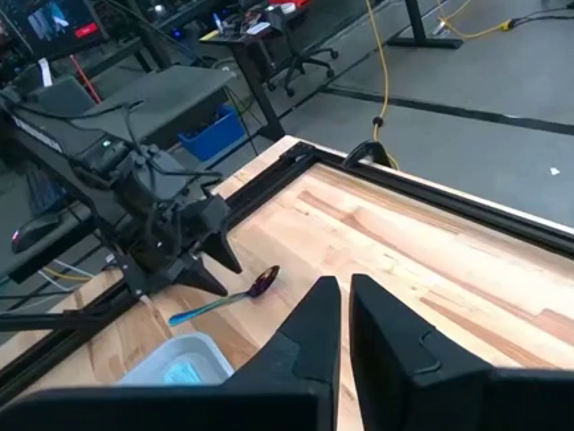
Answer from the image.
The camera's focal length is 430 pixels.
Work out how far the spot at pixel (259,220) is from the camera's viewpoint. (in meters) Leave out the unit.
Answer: 0.802
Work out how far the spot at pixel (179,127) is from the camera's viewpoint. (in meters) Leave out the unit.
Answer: 1.072
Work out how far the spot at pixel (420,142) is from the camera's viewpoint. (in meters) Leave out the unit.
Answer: 2.335
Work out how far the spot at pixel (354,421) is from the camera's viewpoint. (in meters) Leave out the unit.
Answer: 0.438
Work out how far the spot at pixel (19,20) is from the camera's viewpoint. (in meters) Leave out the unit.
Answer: 1.156
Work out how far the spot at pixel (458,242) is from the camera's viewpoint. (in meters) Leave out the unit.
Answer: 0.559
